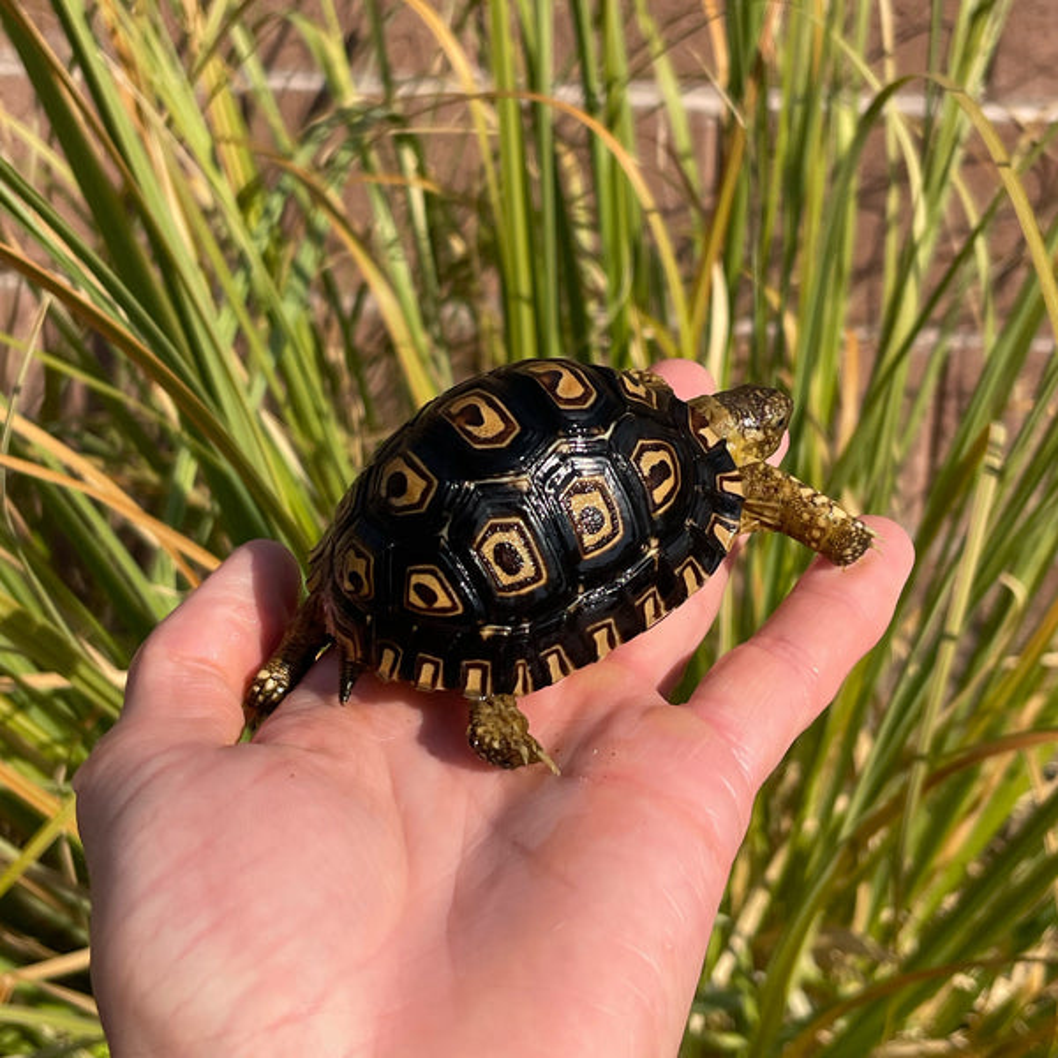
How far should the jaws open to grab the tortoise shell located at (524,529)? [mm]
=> Just about 42 mm.
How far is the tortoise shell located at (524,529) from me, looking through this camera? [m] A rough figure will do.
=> Approximately 0.20 m.
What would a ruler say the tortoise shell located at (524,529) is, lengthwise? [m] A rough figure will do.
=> Around 0.06 m, longest side.
